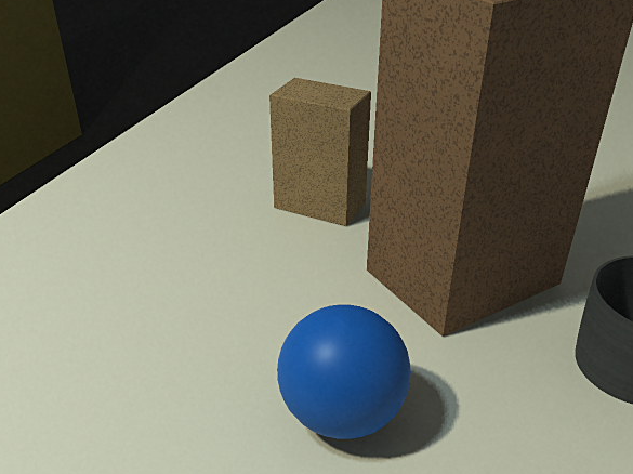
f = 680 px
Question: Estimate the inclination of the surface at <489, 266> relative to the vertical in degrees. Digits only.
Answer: 0

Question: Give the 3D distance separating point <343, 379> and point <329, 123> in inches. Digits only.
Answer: 8.7

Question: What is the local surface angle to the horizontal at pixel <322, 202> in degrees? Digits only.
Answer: 90

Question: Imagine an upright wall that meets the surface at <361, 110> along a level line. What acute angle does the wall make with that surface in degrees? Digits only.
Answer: 0

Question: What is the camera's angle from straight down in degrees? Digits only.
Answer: 57

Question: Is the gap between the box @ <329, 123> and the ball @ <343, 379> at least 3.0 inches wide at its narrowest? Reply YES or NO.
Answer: YES

